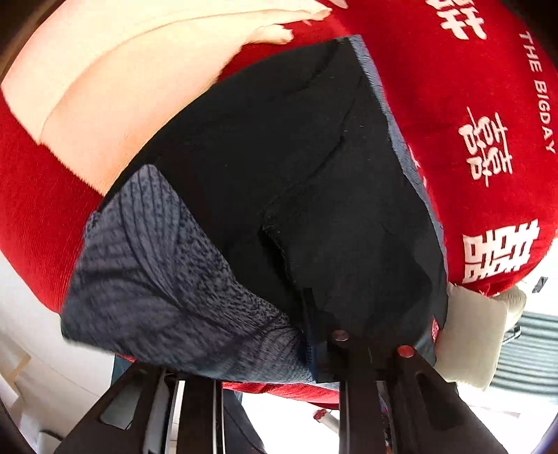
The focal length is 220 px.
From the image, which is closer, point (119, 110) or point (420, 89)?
point (119, 110)

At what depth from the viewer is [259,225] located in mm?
117

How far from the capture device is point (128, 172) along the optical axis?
0.076 meters

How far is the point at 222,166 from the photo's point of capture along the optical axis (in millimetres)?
106

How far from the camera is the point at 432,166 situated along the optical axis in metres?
0.356

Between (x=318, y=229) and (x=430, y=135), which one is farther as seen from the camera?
(x=430, y=135)

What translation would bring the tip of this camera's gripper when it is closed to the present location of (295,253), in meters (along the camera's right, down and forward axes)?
(0.010, -0.025, -0.002)

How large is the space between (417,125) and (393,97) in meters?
0.073

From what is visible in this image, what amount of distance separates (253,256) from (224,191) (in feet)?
0.123

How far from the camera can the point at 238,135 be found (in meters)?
0.111

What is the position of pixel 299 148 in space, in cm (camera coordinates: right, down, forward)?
(1.4, -5.8, 13.4)

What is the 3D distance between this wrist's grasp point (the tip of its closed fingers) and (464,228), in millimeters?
582

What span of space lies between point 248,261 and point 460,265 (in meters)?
0.757

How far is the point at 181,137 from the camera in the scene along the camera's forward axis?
0.093 meters

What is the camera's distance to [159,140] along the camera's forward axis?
3.36 inches

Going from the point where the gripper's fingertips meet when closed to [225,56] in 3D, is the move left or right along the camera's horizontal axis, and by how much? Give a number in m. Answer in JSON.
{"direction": "left", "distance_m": 0.034}

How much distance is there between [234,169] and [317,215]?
65 mm

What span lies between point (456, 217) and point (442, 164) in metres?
0.166

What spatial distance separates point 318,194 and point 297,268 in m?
0.054

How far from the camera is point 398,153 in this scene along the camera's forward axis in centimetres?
24.6

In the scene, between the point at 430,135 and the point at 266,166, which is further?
the point at 430,135

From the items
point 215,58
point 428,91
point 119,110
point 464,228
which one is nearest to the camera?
point 119,110

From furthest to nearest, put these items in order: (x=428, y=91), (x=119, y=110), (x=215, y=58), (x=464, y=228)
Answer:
(x=464, y=228) → (x=428, y=91) → (x=215, y=58) → (x=119, y=110)

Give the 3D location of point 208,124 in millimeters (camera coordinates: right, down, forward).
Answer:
(-38, -61, 101)

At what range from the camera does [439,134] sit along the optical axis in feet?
0.974

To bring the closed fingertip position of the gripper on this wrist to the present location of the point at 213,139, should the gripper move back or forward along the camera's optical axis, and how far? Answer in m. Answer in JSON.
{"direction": "back", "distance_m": 0.027}

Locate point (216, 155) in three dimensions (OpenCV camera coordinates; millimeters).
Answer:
(-33, -43, 104)
